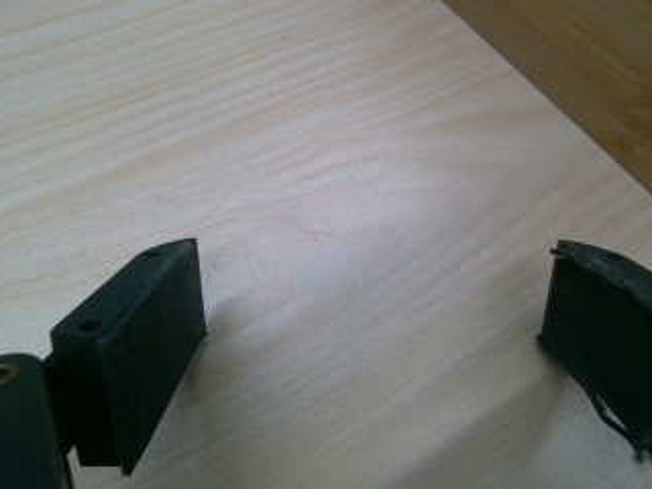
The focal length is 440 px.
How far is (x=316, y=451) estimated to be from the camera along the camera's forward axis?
0.295 ft

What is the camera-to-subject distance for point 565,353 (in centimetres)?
8.7

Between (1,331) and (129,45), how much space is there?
0.100m

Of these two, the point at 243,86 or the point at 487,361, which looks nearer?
the point at 487,361

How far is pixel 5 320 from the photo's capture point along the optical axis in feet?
0.346

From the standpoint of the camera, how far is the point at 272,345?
0.101 m

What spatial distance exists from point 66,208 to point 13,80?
0.059 meters

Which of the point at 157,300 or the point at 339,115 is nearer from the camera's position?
the point at 157,300

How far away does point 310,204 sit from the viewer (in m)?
0.118

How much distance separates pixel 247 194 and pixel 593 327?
3.39 inches

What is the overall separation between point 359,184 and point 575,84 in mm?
67

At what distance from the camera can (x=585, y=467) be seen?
86mm

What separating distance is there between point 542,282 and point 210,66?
0.119 m

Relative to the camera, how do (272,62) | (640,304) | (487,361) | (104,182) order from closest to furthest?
1. (640,304)
2. (487,361)
3. (104,182)
4. (272,62)

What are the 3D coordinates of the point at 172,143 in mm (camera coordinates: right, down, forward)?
(-45, -29, 130)

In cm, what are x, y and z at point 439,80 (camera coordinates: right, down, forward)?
(3.6, -5.2, 13.9)

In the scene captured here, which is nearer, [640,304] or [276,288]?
[640,304]

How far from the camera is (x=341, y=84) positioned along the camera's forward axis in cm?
13.9

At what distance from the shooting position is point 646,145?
11.1 cm

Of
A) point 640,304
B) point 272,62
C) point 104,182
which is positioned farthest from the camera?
point 272,62

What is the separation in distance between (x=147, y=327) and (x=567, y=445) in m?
0.084

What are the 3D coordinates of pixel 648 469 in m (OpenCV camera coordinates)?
(0.064, 0.045, 0.085)

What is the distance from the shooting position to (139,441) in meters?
0.069
